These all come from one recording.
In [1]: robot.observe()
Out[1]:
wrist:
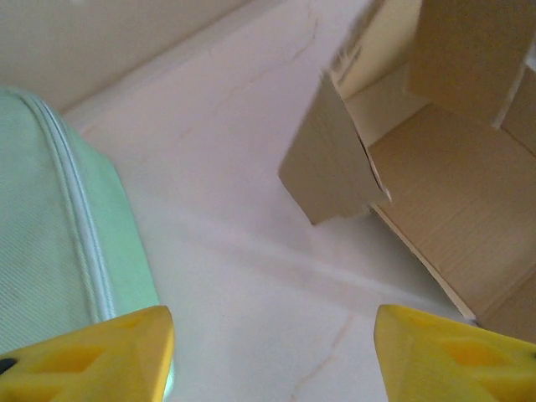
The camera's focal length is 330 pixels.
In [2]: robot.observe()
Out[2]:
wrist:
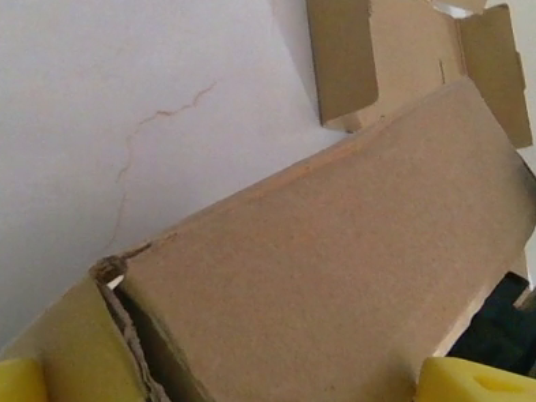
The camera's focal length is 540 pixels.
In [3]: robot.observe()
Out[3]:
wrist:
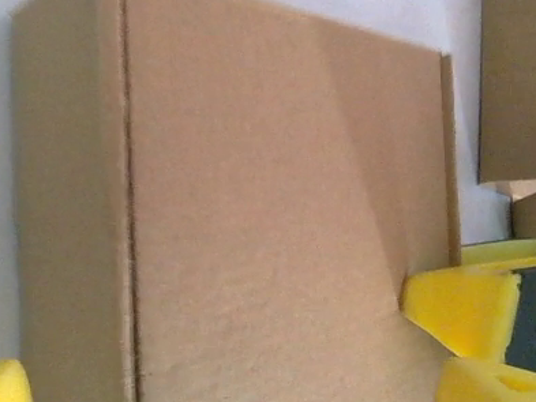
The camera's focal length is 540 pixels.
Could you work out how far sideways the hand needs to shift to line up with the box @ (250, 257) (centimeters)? 0.5cm right or so.
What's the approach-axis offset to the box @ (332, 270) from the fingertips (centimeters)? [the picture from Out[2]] Something like 1.6cm.
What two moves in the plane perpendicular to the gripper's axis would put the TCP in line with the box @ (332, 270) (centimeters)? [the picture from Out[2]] Shift it 1.9cm right and 1.4cm up.
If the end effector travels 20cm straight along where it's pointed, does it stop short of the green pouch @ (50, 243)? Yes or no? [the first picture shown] No
